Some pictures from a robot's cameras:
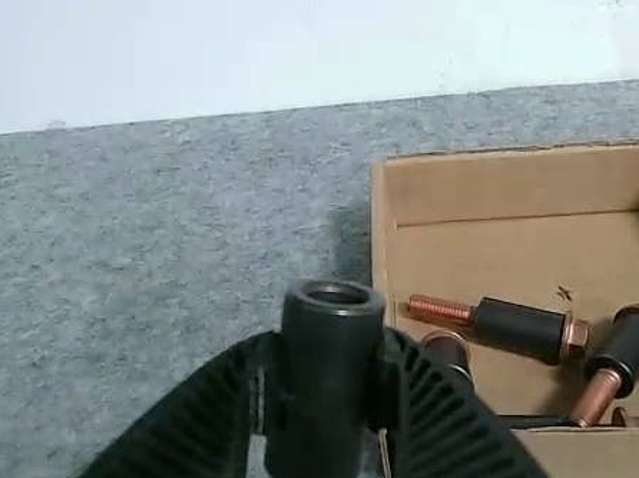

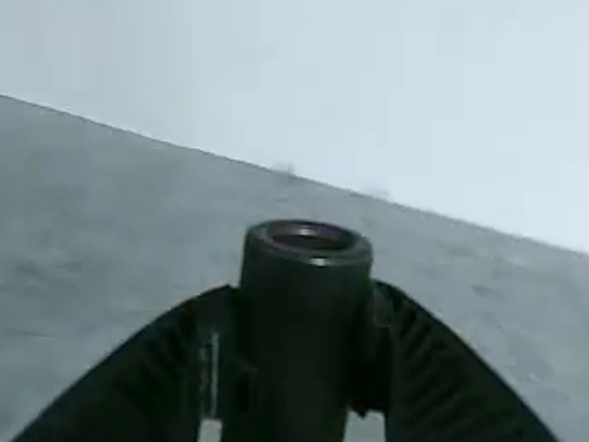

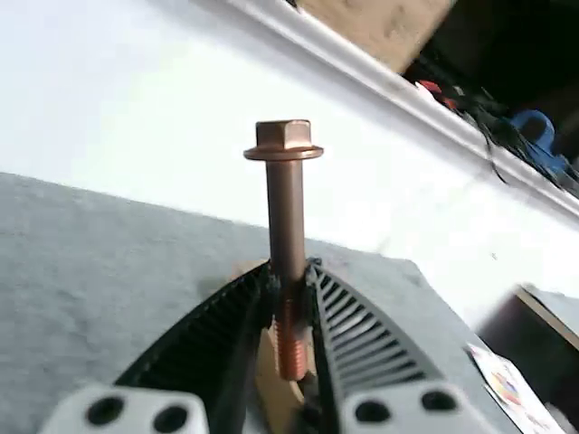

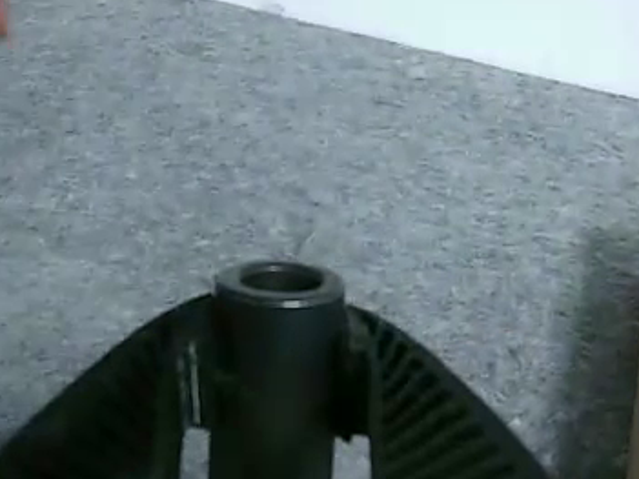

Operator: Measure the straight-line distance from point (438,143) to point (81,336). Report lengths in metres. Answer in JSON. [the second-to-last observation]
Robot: {"estimate_m": 0.555}
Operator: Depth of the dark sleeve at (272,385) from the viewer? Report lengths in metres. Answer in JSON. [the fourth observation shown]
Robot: {"estimate_m": 0.118}
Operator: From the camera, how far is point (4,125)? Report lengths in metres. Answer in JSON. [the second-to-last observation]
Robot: {"estimate_m": 0.357}
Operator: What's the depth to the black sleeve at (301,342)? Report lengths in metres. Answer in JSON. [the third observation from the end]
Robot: {"estimate_m": 0.114}
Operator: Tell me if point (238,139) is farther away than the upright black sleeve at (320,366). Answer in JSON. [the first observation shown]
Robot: {"estimate": true}
